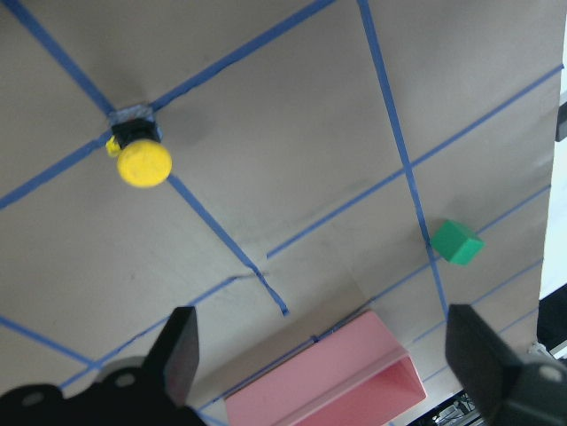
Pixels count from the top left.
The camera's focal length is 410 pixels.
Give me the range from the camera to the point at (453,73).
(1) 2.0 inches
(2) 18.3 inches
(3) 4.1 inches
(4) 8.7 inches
2
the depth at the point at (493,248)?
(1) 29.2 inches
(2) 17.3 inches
1
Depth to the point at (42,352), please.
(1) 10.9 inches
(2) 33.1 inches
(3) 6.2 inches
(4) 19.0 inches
4
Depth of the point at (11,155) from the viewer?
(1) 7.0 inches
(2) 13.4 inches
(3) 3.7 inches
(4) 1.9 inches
2
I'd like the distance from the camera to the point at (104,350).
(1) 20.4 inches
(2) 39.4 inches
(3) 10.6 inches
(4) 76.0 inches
1
